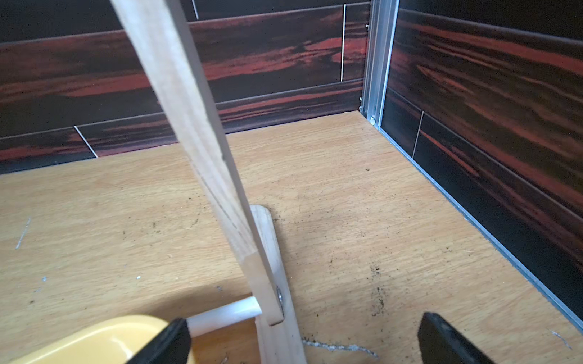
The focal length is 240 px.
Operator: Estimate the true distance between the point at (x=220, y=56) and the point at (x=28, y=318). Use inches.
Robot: 14.1 inches
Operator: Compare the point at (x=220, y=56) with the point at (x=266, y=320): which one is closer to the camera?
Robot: the point at (x=266, y=320)
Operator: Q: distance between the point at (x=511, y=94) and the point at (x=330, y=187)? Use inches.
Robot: 8.0 inches
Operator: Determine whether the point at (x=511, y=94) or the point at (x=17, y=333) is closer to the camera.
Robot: the point at (x=17, y=333)
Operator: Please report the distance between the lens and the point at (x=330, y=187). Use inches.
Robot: 11.8 inches
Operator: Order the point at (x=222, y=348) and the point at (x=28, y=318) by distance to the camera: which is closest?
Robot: the point at (x=222, y=348)
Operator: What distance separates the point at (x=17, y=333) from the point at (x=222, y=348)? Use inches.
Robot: 6.8 inches
